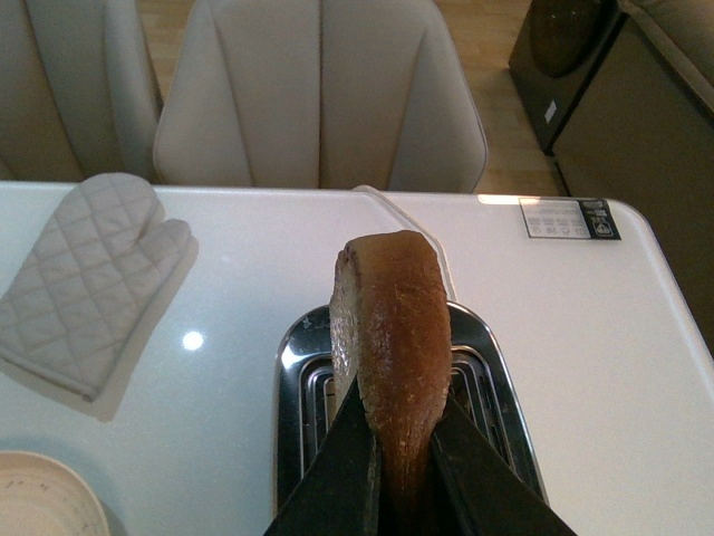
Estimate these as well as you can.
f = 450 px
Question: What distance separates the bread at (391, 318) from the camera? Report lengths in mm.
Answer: 83 millimeters

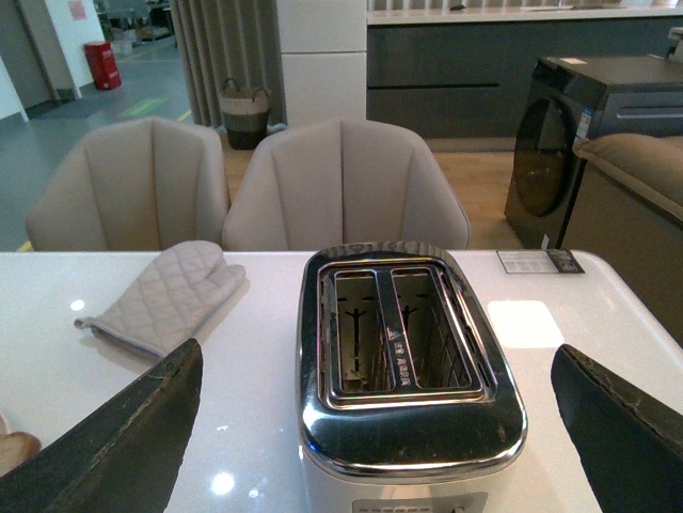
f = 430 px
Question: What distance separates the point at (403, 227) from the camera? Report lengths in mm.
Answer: 931 millimeters

